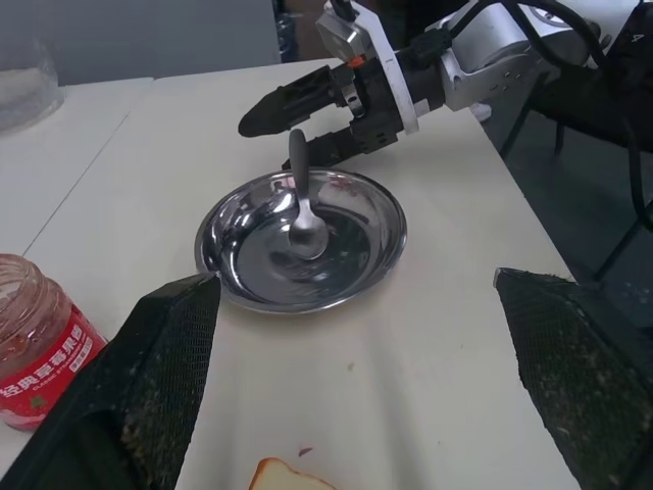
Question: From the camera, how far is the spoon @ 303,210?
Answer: 28.2 centimeters

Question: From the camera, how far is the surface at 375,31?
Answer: 26.7 centimeters

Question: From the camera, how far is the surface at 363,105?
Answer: 27.5 centimeters

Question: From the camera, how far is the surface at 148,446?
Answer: 6.1 centimeters

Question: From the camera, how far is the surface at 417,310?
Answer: 24.5 centimeters

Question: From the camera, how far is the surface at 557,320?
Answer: 7.6 centimeters

